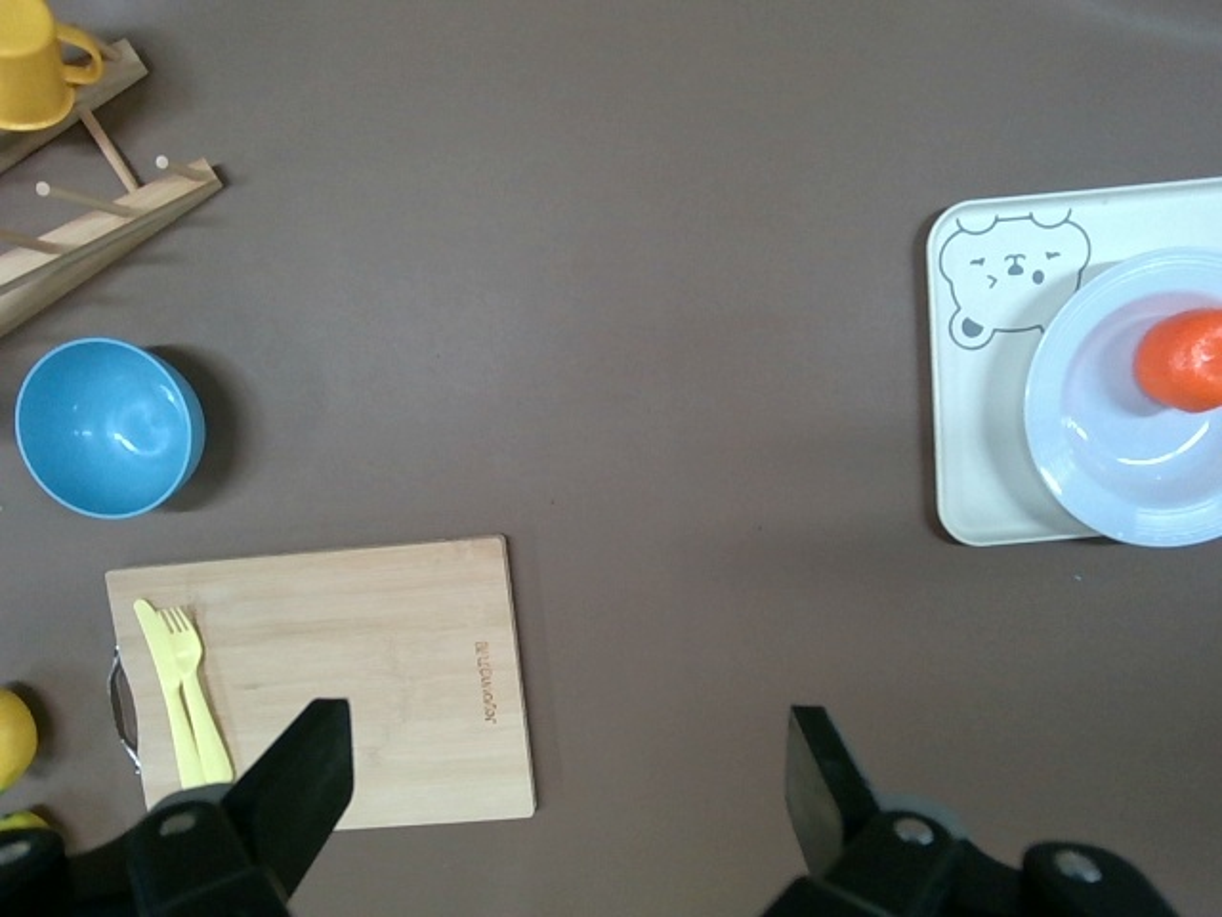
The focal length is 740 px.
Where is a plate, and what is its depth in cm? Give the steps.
Location: (1131, 463)
Opposite edges: (1122, 262), (1122, 541)
Span in pixels = 541 - 262 = 279 px
True span ~ 21.5 cm
Distance = focal length * true span / span in pixels = 740 * 21.5 / 279 = 57.0 cm
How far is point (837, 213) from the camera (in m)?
0.57
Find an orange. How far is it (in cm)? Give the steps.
Location: (1177, 363)
Opposite edges: (1178, 316), (1178, 407)
Span in pixels = 407 - 316 = 91 px
True span ~ 6.6 cm
Distance = focal length * true span / span in pixels = 740 * 6.6 / 91 = 53.7 cm
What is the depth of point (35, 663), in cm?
62.2
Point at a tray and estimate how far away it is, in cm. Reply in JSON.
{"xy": [1007, 256], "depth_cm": 56.6}
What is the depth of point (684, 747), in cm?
61.9
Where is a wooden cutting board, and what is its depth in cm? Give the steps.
Location: (401, 631)
Opposite edges: (136, 709), (518, 676)
Span in pixels = sqrt((518 - 136)**2 + (709 - 676)**2) = 383 px
True span ~ 32.3 cm
Distance = focal length * true span / span in pixels = 740 * 32.3 / 383 = 62.4 cm
